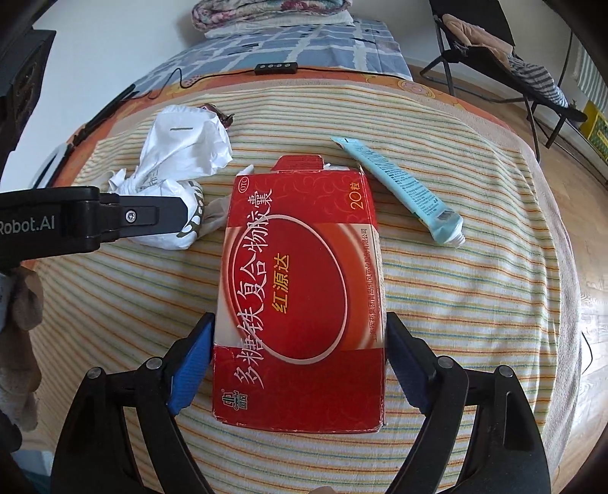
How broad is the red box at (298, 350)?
About 7.3cm.
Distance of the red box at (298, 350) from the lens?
About 8.9cm.
